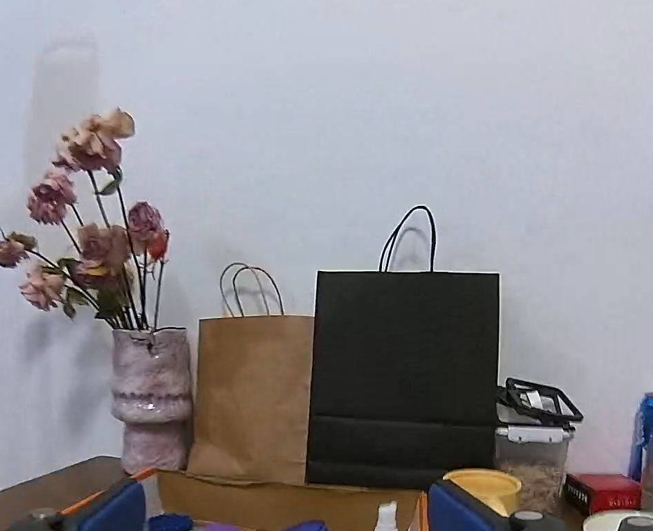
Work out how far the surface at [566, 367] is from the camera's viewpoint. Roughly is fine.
715 mm

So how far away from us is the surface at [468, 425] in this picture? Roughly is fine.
628 mm

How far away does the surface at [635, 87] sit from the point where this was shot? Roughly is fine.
731 mm

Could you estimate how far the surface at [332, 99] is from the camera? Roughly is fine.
850 mm

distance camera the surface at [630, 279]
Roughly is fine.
704 mm

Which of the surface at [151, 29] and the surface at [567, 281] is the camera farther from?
the surface at [151, 29]

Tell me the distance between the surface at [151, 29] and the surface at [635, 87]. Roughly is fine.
922 mm

